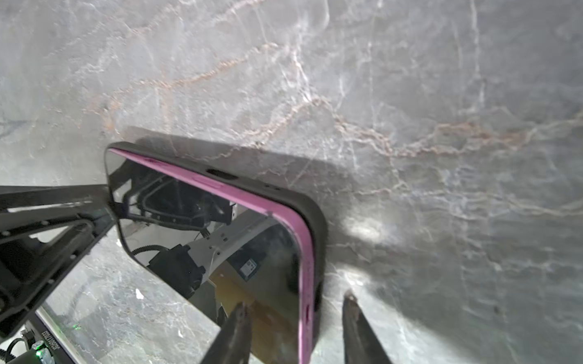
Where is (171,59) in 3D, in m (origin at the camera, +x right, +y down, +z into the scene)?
(-0.060, -0.058, 0.136)

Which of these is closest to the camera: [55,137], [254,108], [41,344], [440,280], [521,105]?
[521,105]

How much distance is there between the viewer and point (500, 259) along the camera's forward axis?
80 millimetres

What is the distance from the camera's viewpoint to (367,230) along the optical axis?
10.1 centimetres

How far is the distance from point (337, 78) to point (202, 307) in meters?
0.124

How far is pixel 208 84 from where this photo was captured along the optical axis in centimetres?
12.6

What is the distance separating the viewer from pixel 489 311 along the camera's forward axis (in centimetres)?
8.6

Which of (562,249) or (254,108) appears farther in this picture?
(254,108)

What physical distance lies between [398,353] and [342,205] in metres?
0.055

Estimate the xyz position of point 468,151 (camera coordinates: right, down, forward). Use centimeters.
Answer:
(5.0, -0.8, 7.7)

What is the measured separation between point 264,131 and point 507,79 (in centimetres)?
8.1

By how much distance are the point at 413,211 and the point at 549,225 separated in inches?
1.29

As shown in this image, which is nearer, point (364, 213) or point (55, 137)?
point (364, 213)

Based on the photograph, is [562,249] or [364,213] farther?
[364,213]

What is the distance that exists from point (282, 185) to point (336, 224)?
0.027 m

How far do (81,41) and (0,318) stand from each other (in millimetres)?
158

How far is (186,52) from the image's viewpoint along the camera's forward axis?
0.129 metres

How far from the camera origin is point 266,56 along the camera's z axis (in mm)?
105

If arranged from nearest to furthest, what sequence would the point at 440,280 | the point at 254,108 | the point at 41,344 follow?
1. the point at 440,280
2. the point at 254,108
3. the point at 41,344

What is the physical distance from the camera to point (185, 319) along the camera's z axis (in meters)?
0.190

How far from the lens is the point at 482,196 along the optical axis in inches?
3.10

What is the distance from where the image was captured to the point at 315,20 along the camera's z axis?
91mm

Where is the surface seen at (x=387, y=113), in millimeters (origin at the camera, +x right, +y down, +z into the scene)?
(31, -20, 86)
